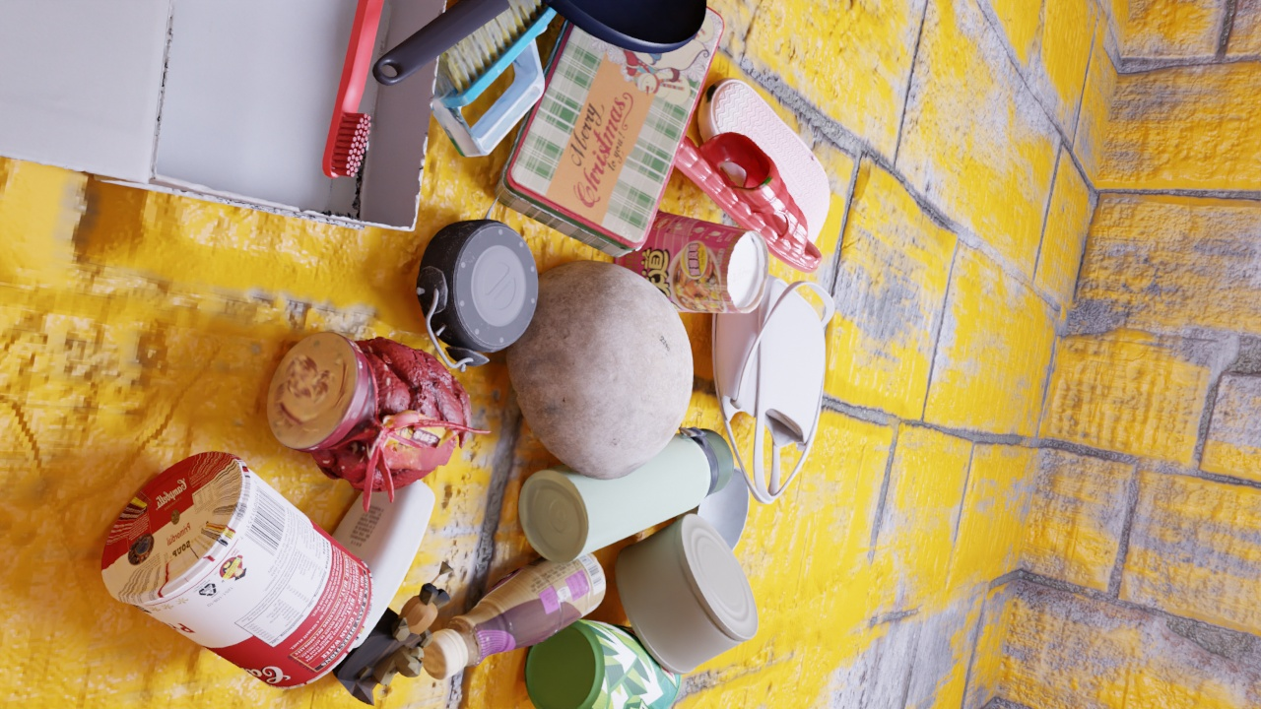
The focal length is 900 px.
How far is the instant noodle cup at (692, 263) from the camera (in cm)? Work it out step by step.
Edge pixels: (615, 261), (763, 292)
Actual span across the view: about 13.2 cm
Apparent span = sqrt((763 - 615)^2 + (292 - 261)^2) = 151 px
Depth = focal length * actual span / apparent span = 900 * 13.2 / 151 = 78.7 cm
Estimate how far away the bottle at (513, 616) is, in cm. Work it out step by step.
Edge pixels: (423, 666), (601, 565)
Actual span across the view: about 16.0 cm
Apparent span = sqrt((601 - 423)^2 + (666 - 565)^2) = 205 px
Depth = focal length * actual span / apparent span = 900 * 16.0 / 205 = 70.2 cm
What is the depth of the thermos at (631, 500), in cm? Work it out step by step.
Edge pixels: (522, 529), (729, 448)
Actual span across the view: about 19.7 cm
Apparent span = sqrt((729 - 522)^2 + (529 - 448)^2) = 222 px
Depth = focal length * actual span / apparent span = 900 * 19.7 / 222 = 79.9 cm
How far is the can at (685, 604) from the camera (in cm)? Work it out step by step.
Edge pixels: (653, 534), (719, 655)
Actual span across the view: about 12.7 cm
Apparent span = sqrt((719 - 653)^2 + (655 - 534)^2) = 138 px
Depth = focal length * actual span / apparent span = 900 * 12.7 / 138 = 82.8 cm
